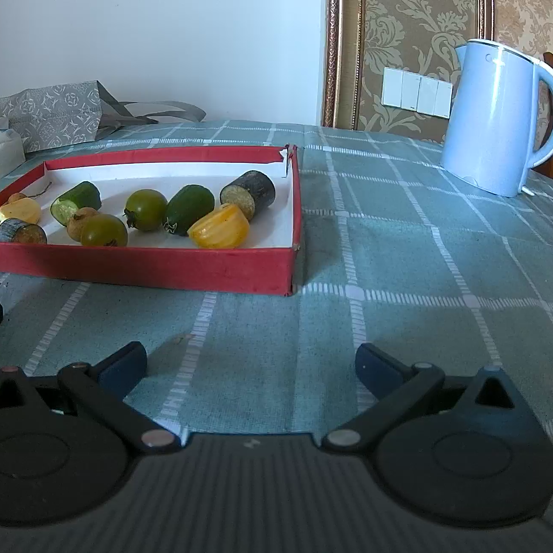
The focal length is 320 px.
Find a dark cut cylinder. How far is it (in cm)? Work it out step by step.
Position in the image: (252, 191)
Edge pixels: (235, 179), (261, 211)
Span in the image = √((261 − 235)² + (211 − 179)²) = 41 px
Physical span ≈ 3.3 cm
Distance from the camera = focal length × physical span ÷ span in the image = 320 × 3.3 ÷ 41 = 25.8 cm
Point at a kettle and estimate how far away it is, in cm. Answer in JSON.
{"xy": [488, 150], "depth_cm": 34.0}
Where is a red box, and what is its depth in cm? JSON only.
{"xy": [261, 267], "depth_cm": 17.7}
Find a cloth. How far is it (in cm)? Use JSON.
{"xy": [424, 266], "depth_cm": 21.8}
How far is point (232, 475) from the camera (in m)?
0.046
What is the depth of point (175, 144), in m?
0.452
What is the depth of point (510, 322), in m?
0.166
